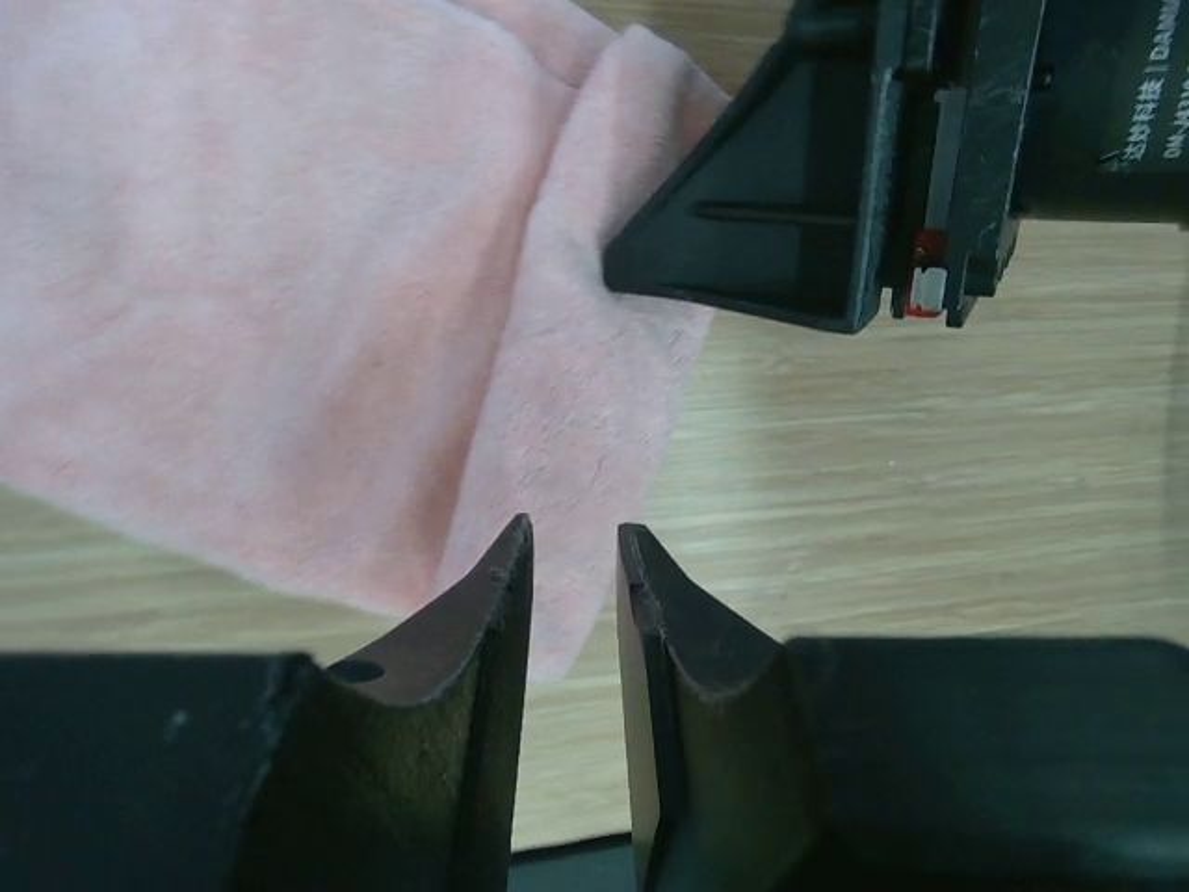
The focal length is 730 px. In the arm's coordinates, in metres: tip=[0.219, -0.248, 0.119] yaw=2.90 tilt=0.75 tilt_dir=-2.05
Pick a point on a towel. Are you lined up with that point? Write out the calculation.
Towel: at (316, 339)
Spot straight below the gripper: (522, 464)
Error right in the picture ≈ -0.064 m
Error up in the picture ≈ 0.040 m
Picture right, in the arm's axes = (cos(yaw), sin(yaw)) = (cos(2.90), sin(2.90)) = (-0.971, 0.239)
Picture up, in the arm's axes = (-sin(yaw), cos(yaw)) = (-0.239, -0.971)
Move = error right × picture right + error up × picture up = -0.064 × (-0.971, 0.239) + 0.040 × (-0.239, -0.971) = (0.053, -0.054) m
New position = tip + move = (0.219, -0.248) + (0.053, -0.054) = (0.272, -0.302) m
Length of the move = √(0.053² + (-0.054)²) = 0.076 m
Lined up (within 0.02 m)? 0.076 ≥ 0.02, so no
